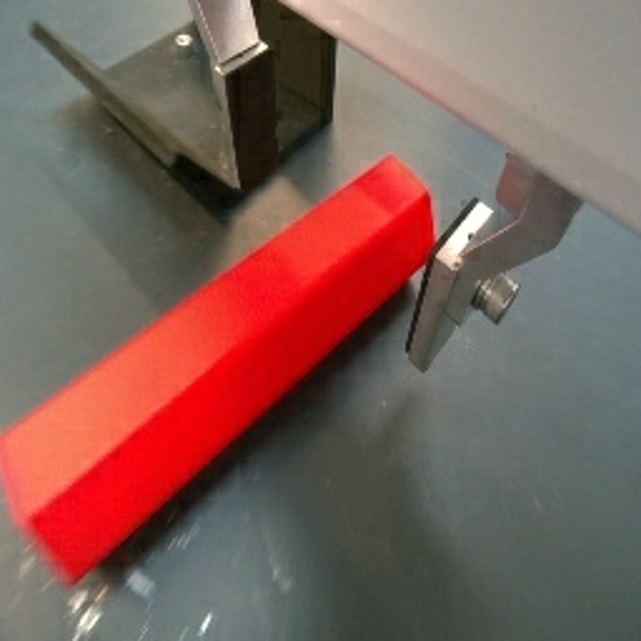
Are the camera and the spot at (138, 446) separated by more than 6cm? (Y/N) Y
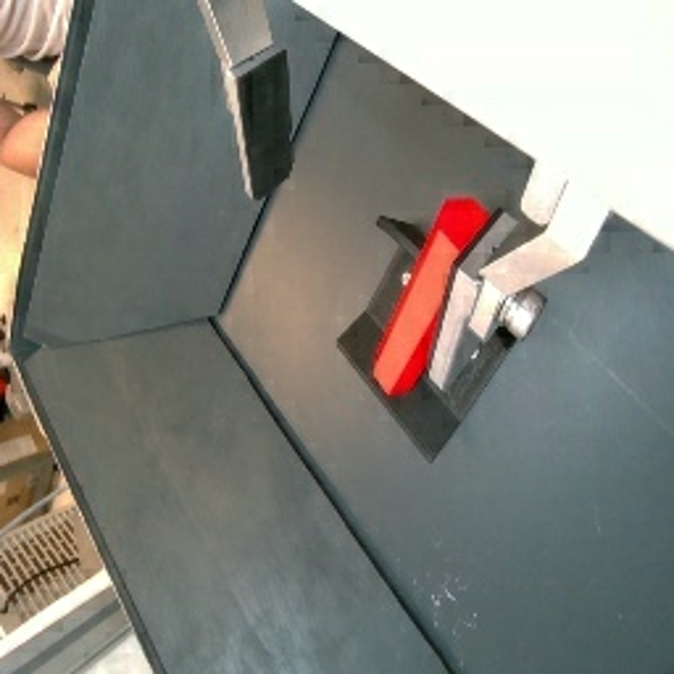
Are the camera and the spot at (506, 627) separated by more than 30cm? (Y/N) Y
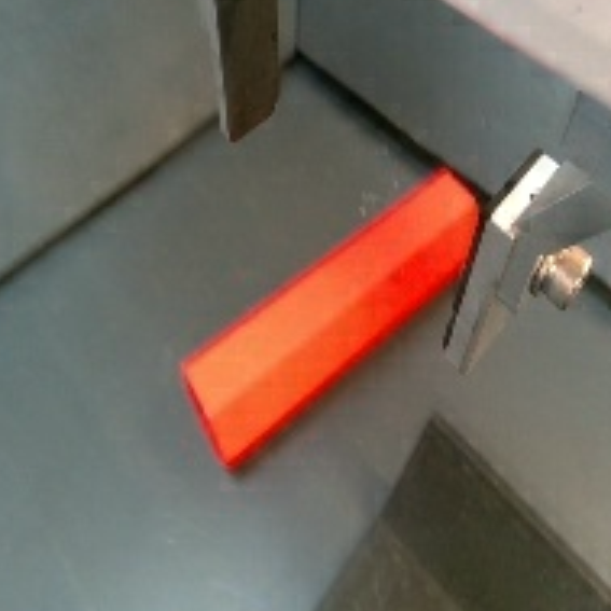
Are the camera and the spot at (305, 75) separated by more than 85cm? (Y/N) N
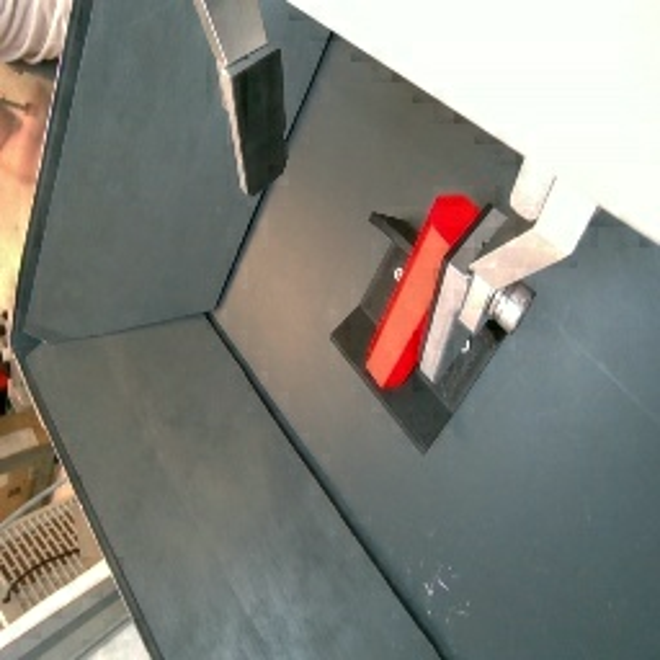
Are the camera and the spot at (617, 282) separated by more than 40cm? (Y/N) N
